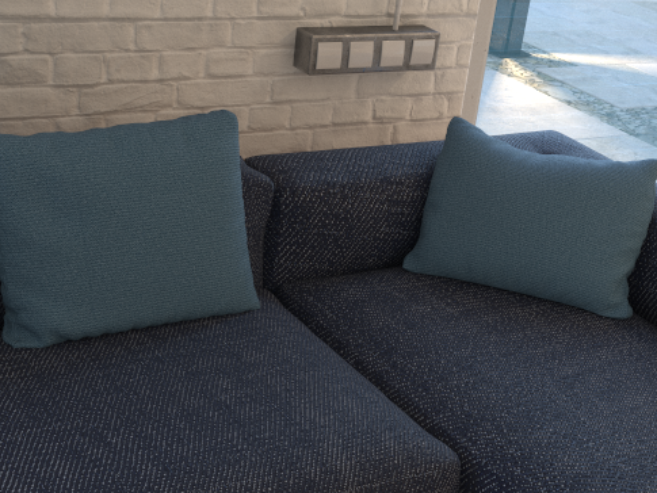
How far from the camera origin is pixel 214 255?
2.46m

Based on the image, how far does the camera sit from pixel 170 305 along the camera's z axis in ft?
7.95

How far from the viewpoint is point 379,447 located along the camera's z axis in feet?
7.04

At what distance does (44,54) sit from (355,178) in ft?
2.48

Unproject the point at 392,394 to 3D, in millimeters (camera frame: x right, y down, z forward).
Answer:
(132, 307, 2424)

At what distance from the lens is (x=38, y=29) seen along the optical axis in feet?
9.01

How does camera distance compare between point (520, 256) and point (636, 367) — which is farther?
point (520, 256)

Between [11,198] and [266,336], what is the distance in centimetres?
57

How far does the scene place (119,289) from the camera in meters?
2.36

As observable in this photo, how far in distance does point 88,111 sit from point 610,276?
1.29 meters

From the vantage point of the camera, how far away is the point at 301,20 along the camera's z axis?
10.1 feet

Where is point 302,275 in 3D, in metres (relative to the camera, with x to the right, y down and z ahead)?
(-0.06, 0.07, 2.83)

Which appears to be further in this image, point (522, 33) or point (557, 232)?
point (522, 33)

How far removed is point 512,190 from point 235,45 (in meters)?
0.79

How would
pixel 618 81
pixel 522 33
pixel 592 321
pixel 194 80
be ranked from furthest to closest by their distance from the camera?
pixel 618 81
pixel 522 33
pixel 194 80
pixel 592 321

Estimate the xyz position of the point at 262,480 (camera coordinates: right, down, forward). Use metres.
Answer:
(-0.11, 0.40, 2.02)

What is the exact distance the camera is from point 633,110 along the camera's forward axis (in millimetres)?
4009

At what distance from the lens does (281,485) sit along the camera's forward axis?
202 centimetres

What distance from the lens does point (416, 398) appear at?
2383mm

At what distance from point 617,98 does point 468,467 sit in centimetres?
207

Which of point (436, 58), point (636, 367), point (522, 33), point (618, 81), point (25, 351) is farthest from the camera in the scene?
point (618, 81)

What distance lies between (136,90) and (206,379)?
3.08 ft
